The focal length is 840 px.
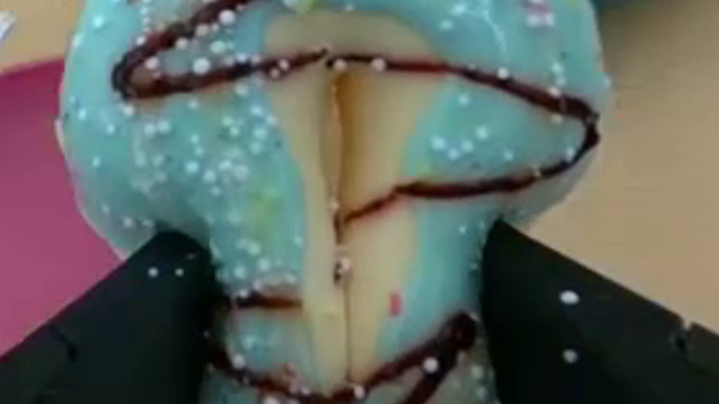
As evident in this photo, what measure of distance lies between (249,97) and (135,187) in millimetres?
18

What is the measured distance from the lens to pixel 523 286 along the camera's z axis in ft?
0.298

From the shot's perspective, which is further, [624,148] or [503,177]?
[624,148]

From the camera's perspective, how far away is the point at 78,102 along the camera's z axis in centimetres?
9.6

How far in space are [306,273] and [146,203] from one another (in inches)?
0.83

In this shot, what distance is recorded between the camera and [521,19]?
93mm

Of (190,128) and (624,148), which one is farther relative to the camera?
(624,148)

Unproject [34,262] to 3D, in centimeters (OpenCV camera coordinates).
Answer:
(-10.1, 1.9, 25.3)

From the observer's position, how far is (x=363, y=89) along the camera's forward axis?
0.091 meters

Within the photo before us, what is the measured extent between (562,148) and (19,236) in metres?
0.208

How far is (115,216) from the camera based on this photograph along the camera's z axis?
9.8cm

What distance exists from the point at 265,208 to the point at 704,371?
42 mm

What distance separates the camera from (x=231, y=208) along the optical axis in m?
0.088

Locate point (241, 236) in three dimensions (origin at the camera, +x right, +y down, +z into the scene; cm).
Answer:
(-1.3, 0.4, 8.8)

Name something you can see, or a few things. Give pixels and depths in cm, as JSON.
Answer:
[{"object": "mint-green donut", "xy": [334, 130], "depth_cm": 9.1}]

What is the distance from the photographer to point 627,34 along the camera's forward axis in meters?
0.244

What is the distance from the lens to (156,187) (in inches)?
3.61
